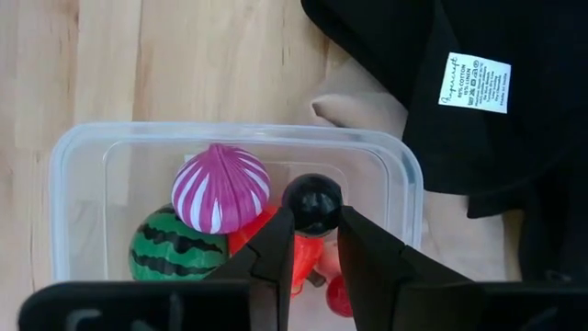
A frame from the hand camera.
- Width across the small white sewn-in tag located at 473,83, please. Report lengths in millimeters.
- That'd be about 24 mm.
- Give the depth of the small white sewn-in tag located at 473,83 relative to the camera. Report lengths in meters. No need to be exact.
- The depth is 0.14 m.
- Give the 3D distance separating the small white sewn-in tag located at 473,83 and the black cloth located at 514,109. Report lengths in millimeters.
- Best guess: 29 mm.
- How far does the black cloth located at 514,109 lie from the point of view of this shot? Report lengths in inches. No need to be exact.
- Approximately 6 in.
